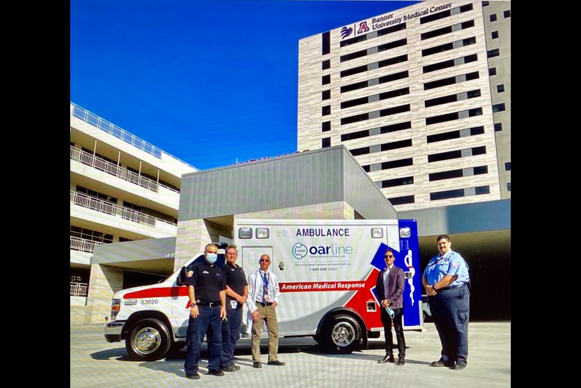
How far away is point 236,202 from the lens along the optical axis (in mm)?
15273

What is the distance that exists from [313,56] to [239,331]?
186 feet

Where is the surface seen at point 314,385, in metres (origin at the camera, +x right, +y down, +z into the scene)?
(0.30, 2.40, 5.61)

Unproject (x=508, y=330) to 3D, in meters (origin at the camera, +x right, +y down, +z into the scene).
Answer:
(6.91, 4.30, 14.10)

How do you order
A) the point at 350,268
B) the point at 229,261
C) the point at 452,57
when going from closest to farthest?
the point at 229,261 → the point at 350,268 → the point at 452,57

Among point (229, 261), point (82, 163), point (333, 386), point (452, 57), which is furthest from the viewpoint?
point (452, 57)

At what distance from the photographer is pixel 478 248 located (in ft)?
67.7

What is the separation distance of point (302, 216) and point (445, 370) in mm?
7886

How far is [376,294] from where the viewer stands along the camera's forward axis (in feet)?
28.3

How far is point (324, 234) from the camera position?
8.87 m

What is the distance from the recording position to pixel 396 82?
5375cm

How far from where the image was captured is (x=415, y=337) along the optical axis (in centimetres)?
1091

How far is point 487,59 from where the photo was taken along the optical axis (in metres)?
50.6

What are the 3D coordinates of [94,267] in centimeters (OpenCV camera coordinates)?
(-1089, 409, 2477)

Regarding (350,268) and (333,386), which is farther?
(350,268)

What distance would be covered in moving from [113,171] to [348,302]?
25304 millimetres

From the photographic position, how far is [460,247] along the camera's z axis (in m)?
20.8

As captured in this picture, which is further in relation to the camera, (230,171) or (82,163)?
(82,163)

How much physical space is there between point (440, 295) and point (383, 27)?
56309 mm

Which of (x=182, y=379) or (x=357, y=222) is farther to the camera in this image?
(x=357, y=222)

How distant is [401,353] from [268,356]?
2246 millimetres

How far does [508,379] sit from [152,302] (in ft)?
19.2

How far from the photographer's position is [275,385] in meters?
5.72
